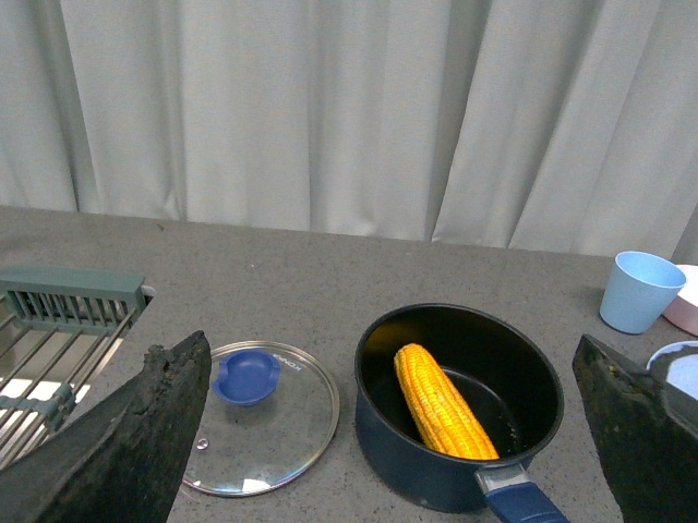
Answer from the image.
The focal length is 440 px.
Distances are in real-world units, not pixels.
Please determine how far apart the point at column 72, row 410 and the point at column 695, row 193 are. ~86.3 cm.
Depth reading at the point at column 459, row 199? ~65.6 cm.
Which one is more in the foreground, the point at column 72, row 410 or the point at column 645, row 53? The point at column 72, row 410.
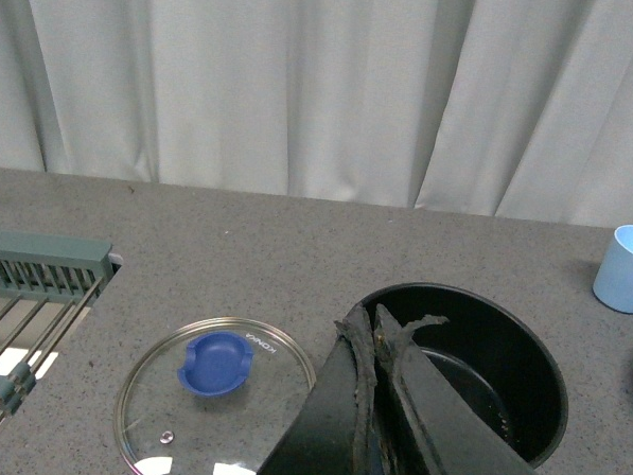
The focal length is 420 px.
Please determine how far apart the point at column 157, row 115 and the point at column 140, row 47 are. ~9.0 cm.
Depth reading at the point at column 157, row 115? ~61.4 cm.
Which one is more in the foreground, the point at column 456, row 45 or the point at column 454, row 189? The point at column 456, row 45.
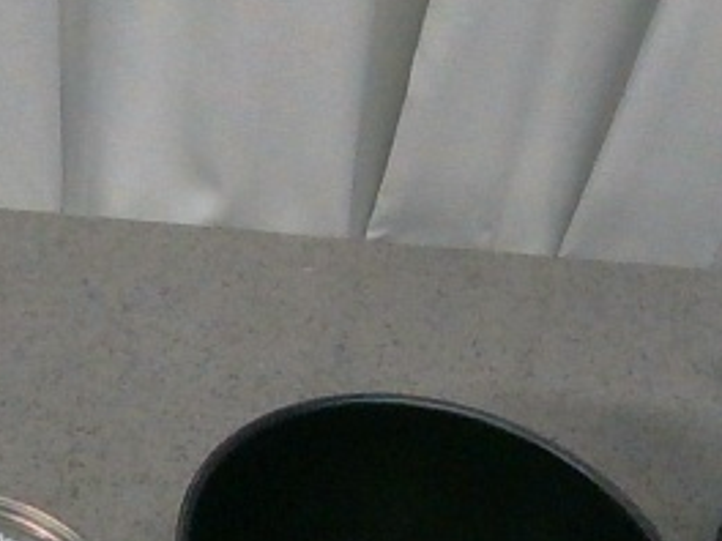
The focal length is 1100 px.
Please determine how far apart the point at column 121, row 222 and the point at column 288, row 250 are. ~10.9 cm.
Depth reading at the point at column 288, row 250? ~70.0 cm.
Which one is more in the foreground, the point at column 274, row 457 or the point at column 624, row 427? The point at column 274, row 457.
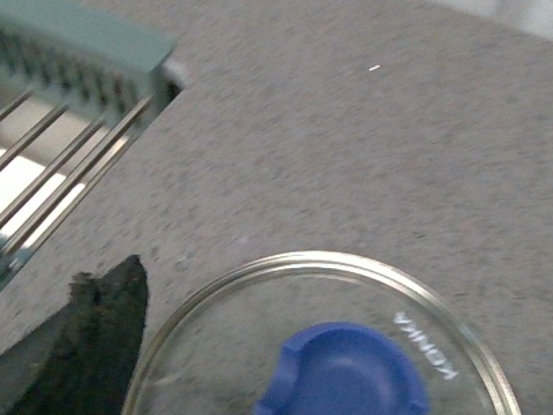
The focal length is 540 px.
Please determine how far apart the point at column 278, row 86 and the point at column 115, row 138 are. ~11.8 cm.
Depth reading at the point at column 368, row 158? ~32.5 cm.
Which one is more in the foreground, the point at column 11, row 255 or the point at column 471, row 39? The point at column 11, row 255.
